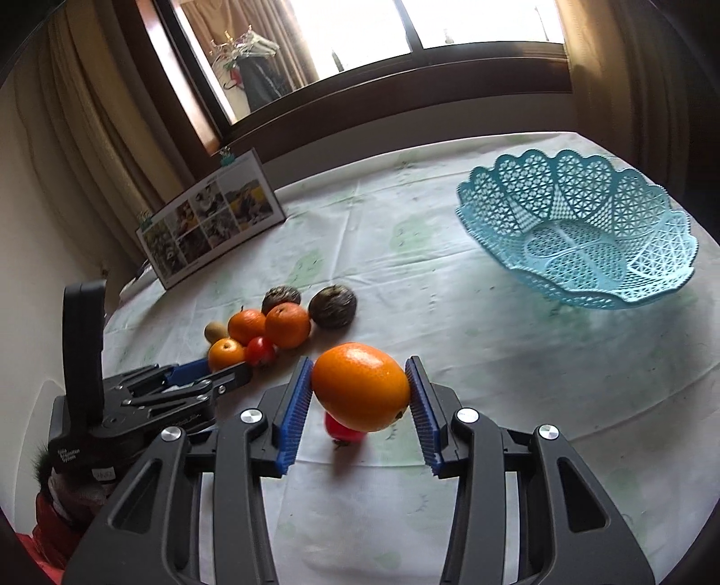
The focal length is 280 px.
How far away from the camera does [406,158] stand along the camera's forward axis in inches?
17.11

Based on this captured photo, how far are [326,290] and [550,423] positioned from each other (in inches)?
7.59

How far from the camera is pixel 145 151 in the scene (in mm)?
621

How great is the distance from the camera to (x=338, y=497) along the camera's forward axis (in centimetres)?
13.0

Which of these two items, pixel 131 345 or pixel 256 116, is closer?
pixel 131 345

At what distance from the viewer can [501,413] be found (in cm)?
13.2

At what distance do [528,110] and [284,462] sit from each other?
35.32 inches

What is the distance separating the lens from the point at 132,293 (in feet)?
1.834

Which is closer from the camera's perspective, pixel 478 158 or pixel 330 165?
pixel 478 158

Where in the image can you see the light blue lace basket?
[581,234]

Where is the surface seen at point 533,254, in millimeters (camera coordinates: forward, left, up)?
(199, -151, 35)

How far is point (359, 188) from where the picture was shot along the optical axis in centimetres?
42.4

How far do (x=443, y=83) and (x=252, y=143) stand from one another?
1.934ft

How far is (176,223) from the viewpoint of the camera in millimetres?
424

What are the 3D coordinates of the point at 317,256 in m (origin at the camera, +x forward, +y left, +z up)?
(0.324, 0.046, 0.047)

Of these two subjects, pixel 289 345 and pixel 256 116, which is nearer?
pixel 289 345

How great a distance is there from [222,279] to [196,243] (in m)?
0.132

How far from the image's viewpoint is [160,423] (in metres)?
0.113
